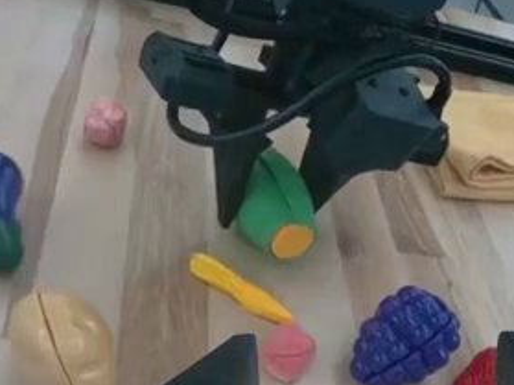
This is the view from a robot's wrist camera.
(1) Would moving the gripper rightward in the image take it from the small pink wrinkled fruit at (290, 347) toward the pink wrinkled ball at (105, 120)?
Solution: No
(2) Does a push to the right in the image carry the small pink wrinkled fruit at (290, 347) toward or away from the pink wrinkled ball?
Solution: Away from
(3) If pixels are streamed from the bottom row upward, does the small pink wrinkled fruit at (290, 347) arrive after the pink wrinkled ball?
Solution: No
